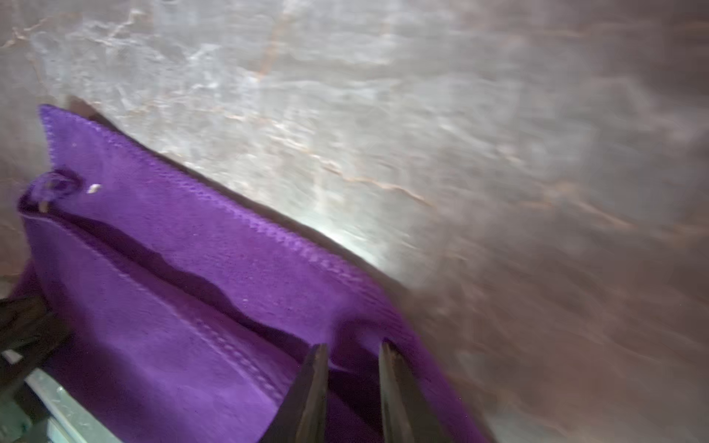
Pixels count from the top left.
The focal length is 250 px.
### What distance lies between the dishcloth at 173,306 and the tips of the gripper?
92 mm

